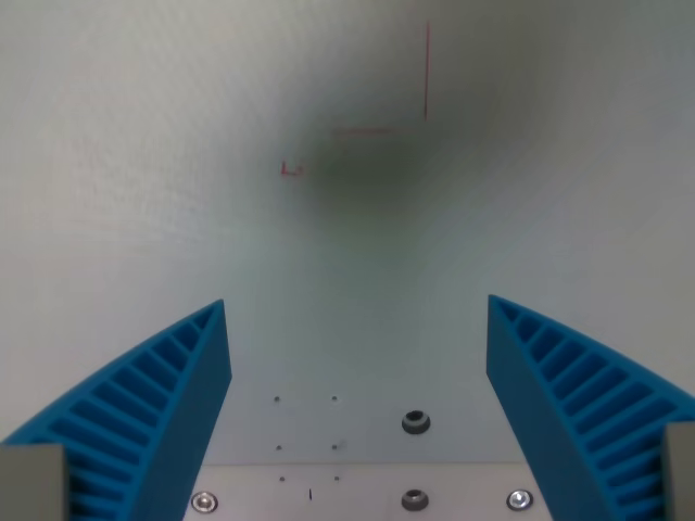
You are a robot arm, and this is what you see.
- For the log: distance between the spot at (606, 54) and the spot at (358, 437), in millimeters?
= 264
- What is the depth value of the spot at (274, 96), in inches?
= 13.5
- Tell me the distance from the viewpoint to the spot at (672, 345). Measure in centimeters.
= 40.2
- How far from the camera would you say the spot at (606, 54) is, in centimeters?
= 33.9
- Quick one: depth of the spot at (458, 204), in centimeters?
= 36.7
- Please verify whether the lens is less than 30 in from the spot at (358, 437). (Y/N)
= Y
